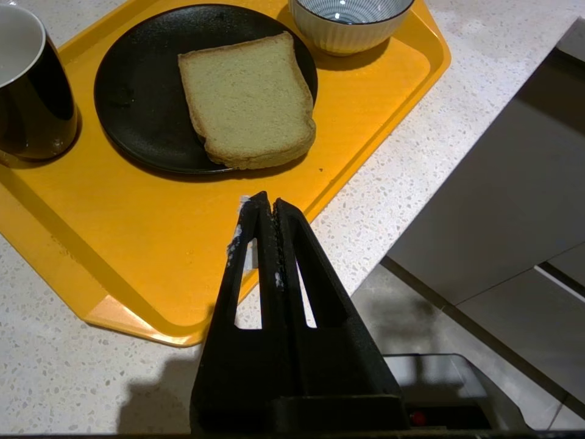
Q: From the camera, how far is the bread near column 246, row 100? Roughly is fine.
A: 35 cm.
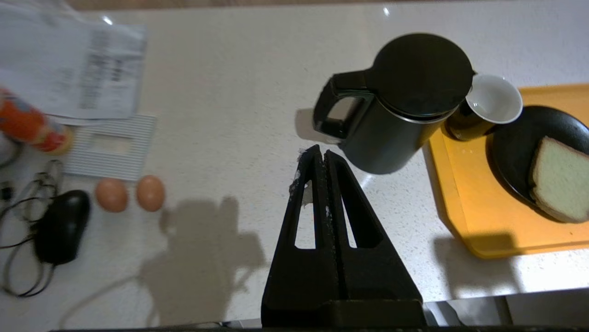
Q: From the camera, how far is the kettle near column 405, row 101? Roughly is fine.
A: 36 cm.
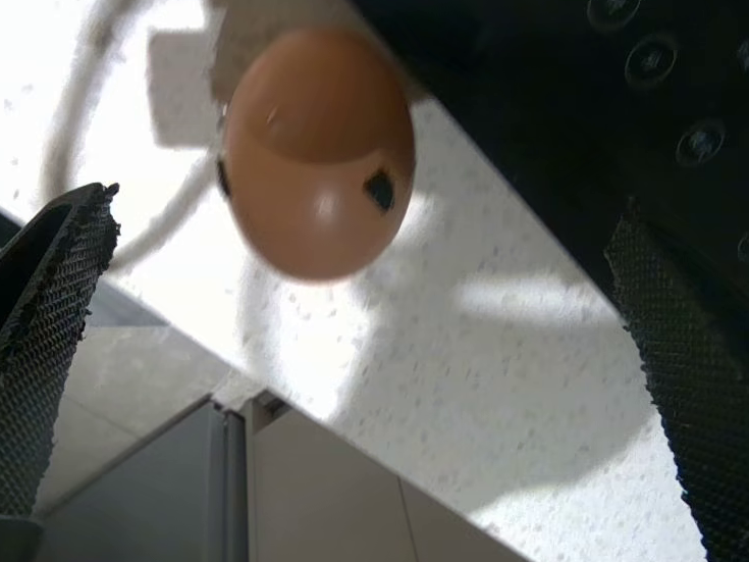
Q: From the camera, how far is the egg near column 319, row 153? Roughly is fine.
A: 13 cm.
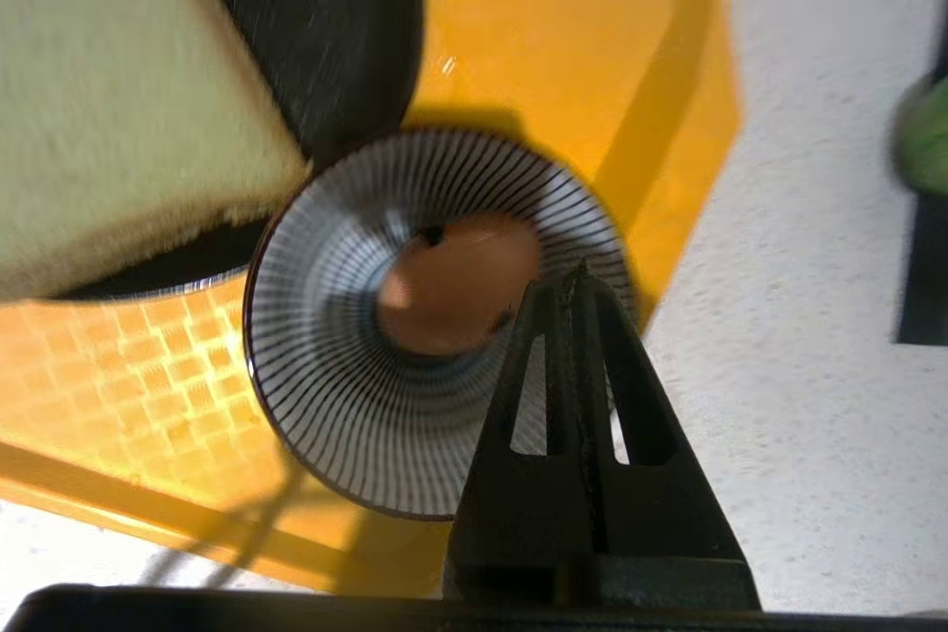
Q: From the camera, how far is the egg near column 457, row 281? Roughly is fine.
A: 17 cm.
